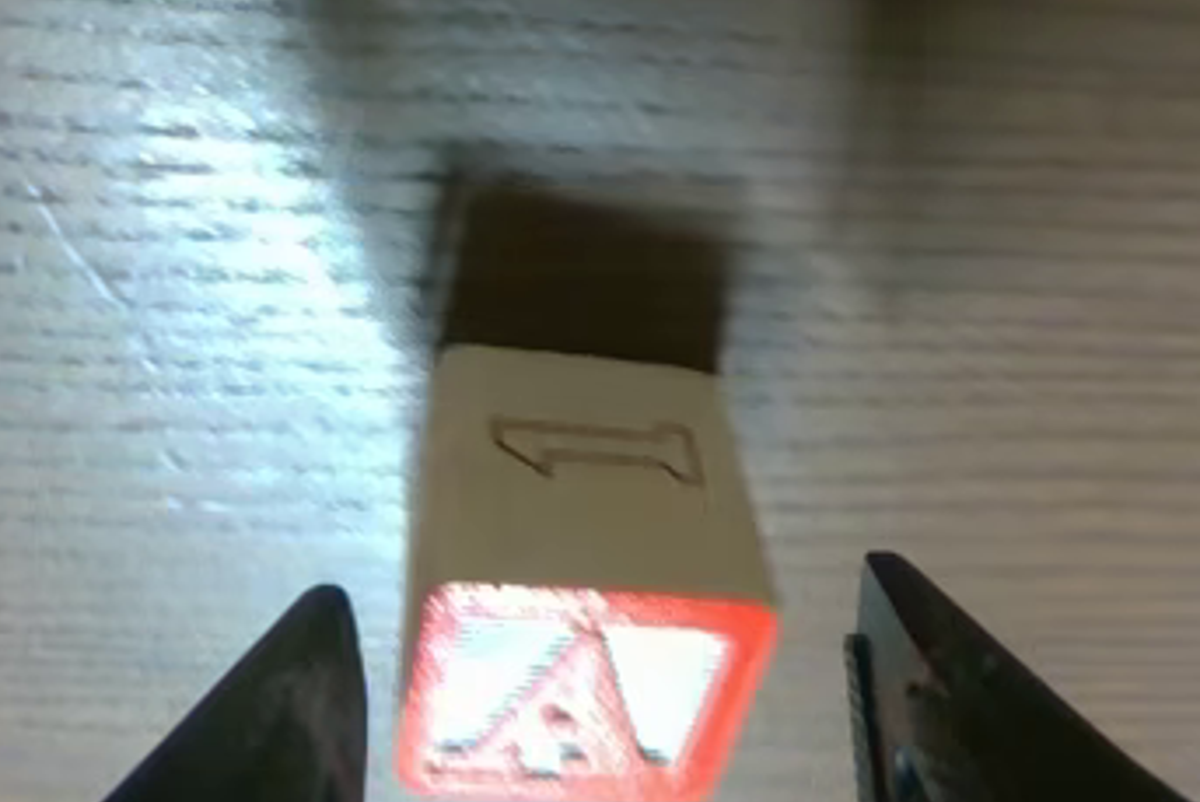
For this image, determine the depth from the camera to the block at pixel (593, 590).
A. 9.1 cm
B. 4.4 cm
A. 9.1 cm

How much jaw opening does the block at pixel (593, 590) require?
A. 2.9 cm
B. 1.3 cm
A. 2.9 cm

